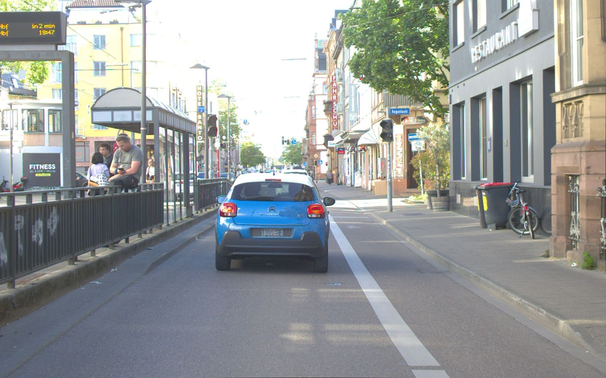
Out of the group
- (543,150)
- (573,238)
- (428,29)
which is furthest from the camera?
(428,29)

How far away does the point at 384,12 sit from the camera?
43698 millimetres

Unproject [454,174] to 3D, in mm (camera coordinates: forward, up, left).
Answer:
(39372, 369, -5595)

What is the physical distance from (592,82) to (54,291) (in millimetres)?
8416

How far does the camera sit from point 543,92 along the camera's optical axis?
2230cm

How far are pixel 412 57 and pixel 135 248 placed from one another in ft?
91.6

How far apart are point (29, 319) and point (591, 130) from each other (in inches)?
354

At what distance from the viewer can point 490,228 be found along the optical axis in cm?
2337

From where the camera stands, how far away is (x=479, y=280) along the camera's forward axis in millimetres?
15065

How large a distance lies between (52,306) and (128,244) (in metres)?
5.12

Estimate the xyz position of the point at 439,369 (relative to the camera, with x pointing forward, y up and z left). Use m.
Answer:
(8.66, -1.47, -1.11)

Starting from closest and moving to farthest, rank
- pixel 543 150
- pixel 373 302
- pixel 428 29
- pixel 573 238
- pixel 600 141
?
pixel 373 302, pixel 600 141, pixel 573 238, pixel 543 150, pixel 428 29

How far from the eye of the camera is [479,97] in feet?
99.7

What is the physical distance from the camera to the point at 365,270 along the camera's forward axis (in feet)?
53.5

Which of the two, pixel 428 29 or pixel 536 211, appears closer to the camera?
pixel 536 211

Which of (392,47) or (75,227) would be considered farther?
(392,47)

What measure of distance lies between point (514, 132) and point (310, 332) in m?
16.3

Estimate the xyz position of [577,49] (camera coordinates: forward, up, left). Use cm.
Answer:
(1692, 211, -433)

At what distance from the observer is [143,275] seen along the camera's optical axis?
14.6 metres

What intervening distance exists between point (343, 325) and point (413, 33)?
109 ft

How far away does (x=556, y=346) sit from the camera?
10000 millimetres

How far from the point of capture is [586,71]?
55.4 feet

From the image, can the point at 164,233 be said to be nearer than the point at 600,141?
No
